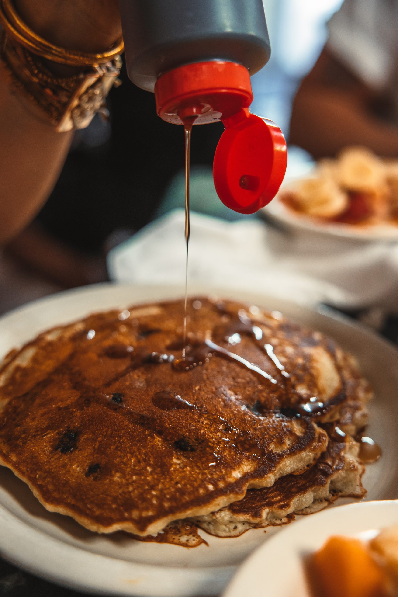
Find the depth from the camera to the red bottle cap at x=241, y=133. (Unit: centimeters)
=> About 23.7 cm
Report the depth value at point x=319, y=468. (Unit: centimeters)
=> About 27.0 cm
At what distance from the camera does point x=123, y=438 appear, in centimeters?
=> About 26.2 cm
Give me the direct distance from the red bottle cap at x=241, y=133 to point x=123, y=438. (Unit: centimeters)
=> About 13.5 cm
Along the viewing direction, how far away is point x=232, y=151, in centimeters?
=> About 24.0 cm
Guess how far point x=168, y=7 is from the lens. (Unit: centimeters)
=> About 21.0 cm
